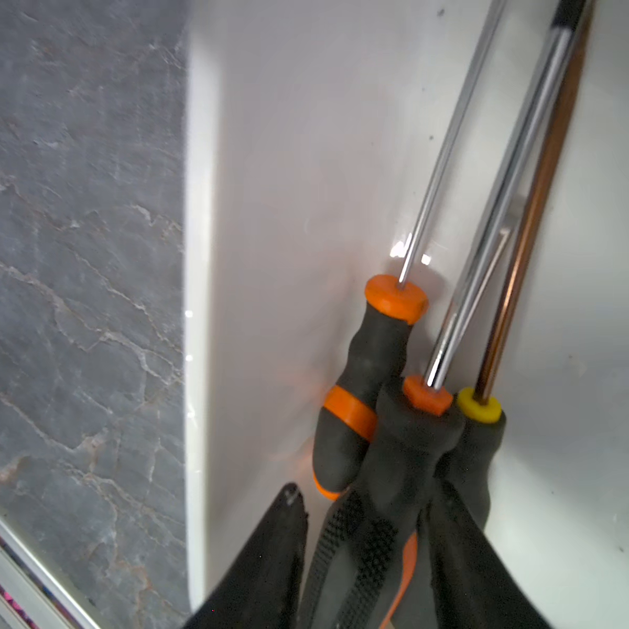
Please tell me the depth of the screwdriver @ 398,300 as seen from the camera. In inches, please.
Answer: About 4.1 inches.
Give the horizontal offset in the image from the fingertips to the screwdriver @ 398,300. In inches, please.
Answer: 0.4 inches right.
The screwdriver @ 398,300 - up or down from the tool axis in the wrist image?
Answer: Up.
